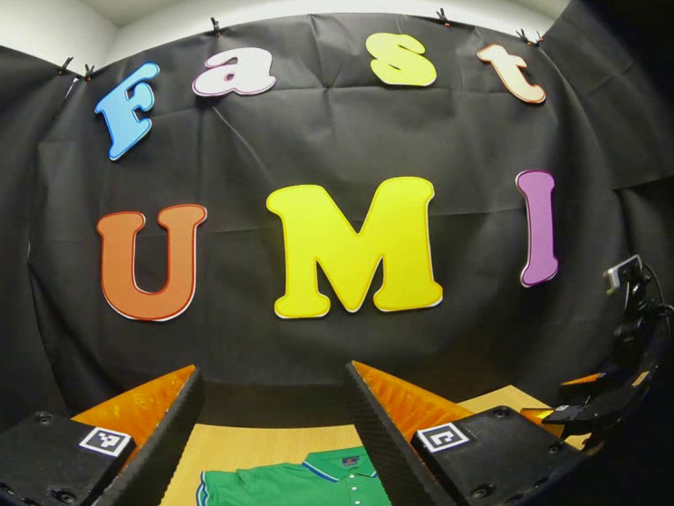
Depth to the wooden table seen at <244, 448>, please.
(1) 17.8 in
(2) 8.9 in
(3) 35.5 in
1
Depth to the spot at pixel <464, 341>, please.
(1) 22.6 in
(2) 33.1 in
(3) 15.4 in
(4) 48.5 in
1
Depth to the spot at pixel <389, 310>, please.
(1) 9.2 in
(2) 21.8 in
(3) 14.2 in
2
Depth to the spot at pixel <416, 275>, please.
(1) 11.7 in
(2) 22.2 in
2
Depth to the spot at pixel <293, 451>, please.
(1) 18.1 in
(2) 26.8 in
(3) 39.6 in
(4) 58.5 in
1
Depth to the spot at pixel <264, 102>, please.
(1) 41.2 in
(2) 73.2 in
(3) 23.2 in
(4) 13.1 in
3
